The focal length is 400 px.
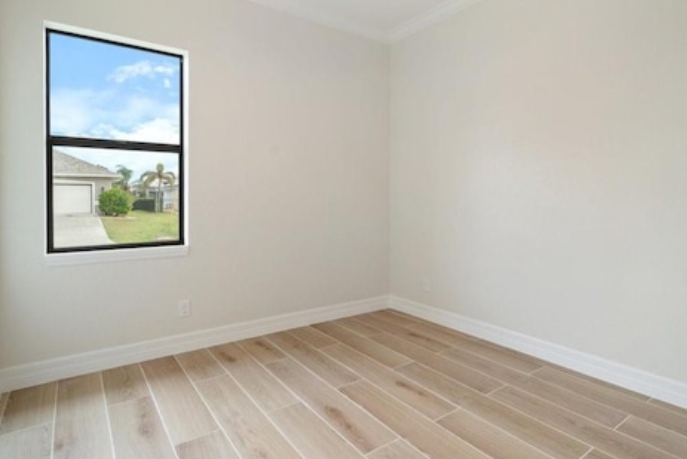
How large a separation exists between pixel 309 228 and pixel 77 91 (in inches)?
80.3

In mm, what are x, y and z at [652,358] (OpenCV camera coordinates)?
(1881, 780, 2396)

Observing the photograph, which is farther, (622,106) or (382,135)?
(382,135)

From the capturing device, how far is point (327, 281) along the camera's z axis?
389 centimetres

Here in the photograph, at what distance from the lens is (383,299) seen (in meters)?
4.30

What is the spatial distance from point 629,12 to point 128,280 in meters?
3.79

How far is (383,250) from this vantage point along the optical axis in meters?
4.28

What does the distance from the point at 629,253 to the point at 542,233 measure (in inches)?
22.6

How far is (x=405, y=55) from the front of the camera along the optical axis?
157 inches

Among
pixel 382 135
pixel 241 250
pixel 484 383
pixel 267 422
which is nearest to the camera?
pixel 267 422

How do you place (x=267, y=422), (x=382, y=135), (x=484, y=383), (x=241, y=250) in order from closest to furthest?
1. (x=267, y=422)
2. (x=484, y=383)
3. (x=241, y=250)
4. (x=382, y=135)

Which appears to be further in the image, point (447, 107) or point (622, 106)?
point (447, 107)

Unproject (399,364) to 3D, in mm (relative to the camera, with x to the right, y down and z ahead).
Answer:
(411, 962, 2902)

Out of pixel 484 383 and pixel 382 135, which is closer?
pixel 484 383

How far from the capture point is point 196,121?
3065mm

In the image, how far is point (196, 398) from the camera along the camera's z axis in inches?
96.4

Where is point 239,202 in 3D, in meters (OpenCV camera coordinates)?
(-0.86, -0.23, 3.33)

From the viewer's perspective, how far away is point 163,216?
10.2ft

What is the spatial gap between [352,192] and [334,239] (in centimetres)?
52

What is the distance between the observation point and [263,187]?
135 inches

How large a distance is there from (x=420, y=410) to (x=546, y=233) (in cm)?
157

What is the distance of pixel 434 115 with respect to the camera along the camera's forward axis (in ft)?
12.2

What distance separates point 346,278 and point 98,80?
2.64 m
